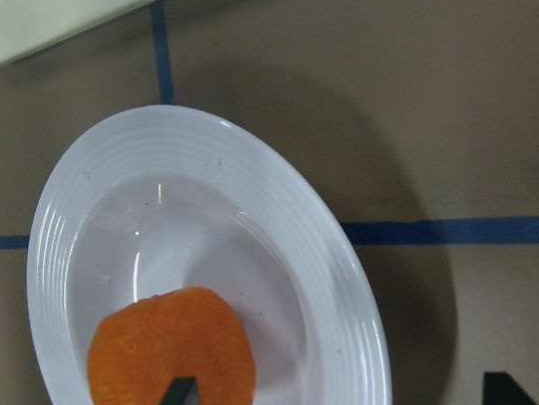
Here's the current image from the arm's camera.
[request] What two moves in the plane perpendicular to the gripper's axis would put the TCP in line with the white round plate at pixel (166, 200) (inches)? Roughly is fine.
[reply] left: 3; up: 2
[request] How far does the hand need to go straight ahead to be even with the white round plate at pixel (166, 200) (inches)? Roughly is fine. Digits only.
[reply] 3
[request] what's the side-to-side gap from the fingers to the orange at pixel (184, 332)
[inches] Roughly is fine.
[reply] left: 2
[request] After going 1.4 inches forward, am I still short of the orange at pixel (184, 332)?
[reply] No
